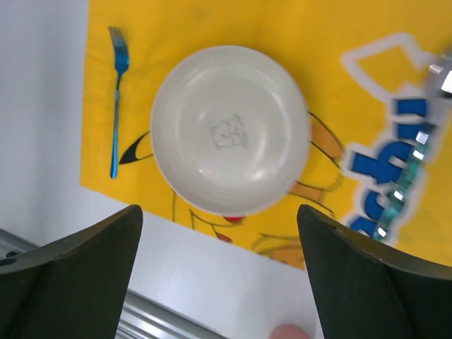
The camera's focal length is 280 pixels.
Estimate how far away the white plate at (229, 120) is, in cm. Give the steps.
Actual size ≈ 19.8 cm
Edge pixels: (230, 46), (230, 215)
Size in pixels = 215 - 46 = 169 px
Distance from the camera = focal length * actual size / size in pixels = 280 * 19.8 / 169 = 32.8 cm
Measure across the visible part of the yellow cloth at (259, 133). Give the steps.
Actual size ≈ 42.6 cm
Edge pixels: (82, 133), (394, 133)
Size in pixels = 394 - 82 = 312 px
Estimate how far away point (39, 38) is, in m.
0.425
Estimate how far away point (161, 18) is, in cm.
34.8
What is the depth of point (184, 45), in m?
0.345
